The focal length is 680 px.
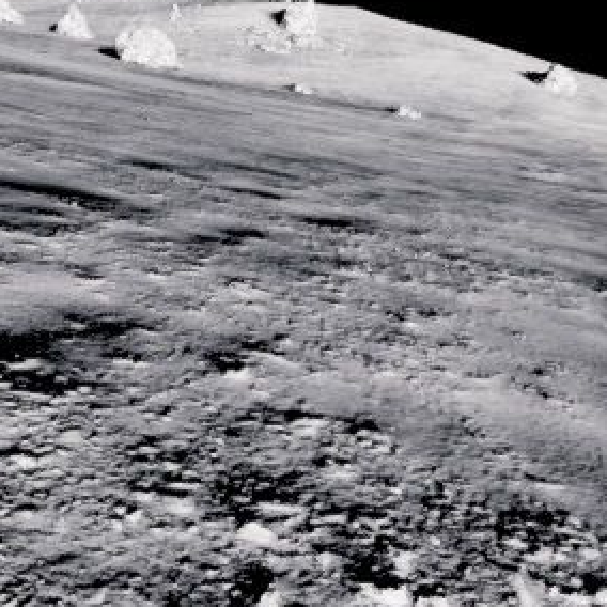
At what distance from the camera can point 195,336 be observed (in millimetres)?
2569

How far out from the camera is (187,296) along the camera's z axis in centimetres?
302

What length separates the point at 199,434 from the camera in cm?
186

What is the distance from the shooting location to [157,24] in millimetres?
62839

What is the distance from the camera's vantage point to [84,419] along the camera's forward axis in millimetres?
1759

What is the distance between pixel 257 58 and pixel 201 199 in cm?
5392

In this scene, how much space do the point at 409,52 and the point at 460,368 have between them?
70.6 meters

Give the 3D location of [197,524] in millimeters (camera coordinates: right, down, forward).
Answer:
(-237, 489, 1467)

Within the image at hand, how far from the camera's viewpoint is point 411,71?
63248 millimetres

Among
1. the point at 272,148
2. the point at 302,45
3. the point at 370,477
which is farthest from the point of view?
the point at 302,45

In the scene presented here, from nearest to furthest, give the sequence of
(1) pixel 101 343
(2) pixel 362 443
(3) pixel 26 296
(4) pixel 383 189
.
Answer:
(2) pixel 362 443, (1) pixel 101 343, (3) pixel 26 296, (4) pixel 383 189

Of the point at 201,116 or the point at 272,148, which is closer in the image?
the point at 272,148

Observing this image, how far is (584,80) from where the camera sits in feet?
270

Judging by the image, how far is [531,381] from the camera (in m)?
3.04

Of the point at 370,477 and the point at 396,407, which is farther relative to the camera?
the point at 396,407

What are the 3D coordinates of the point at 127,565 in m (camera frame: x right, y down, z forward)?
(-0.35, 0.51, 1.28)

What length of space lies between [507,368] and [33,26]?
59671 mm

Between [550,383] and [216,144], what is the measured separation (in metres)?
8.36

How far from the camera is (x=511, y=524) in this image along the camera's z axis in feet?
6.09

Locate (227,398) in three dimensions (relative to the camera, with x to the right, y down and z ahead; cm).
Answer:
(-25, 30, 213)

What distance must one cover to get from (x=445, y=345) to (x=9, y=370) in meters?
1.99

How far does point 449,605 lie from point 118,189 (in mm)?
4360
